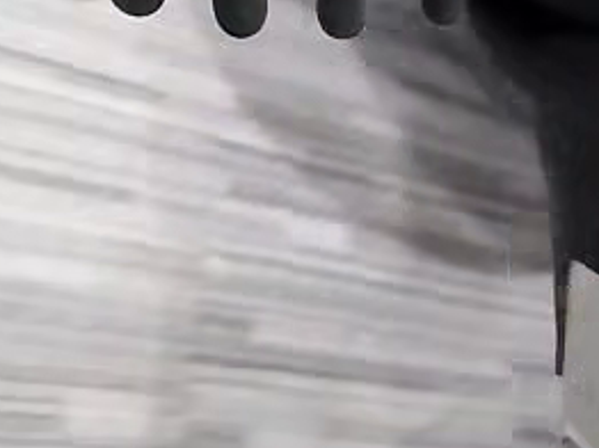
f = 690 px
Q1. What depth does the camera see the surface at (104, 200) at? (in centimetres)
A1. 62.8 centimetres

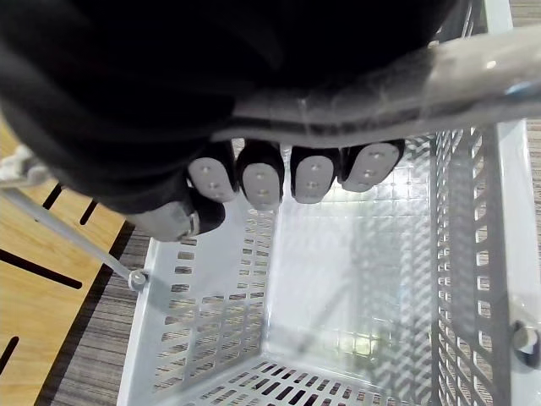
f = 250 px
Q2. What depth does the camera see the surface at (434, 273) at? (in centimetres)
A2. 29.3 centimetres

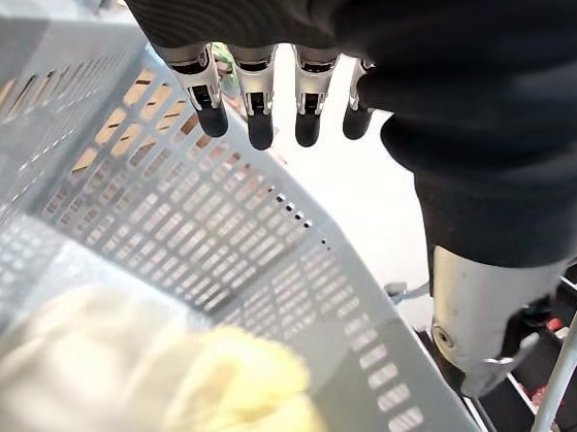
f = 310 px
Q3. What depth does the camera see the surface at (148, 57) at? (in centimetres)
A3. 24.4 centimetres

